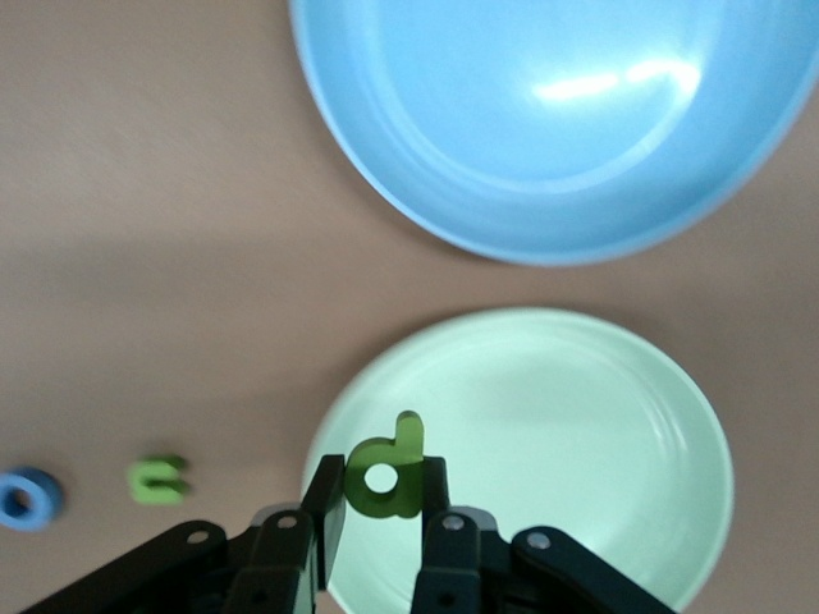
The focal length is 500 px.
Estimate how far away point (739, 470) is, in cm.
25.5
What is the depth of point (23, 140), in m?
0.217
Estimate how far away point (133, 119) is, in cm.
21.4
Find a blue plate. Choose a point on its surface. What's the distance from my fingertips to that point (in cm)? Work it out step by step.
Where the fingertips would meet: pixel (382, 499), depth ≈ 16.4 cm
Blue plate: pixel (541, 131), depth ≈ 21.1 cm
Forward = object depth - fingertip depth = 21.1 - 16.4 = 4.7 cm
Right of the fingertips ≈ 6.5 cm
Down from the fingertips ≈ -14.0 cm
Distance = sqrt(forward^2 + right^2 + down^2) = sqrt(4.7^2 + 6.5^2 + (-14.0)^2) = 16.1 cm
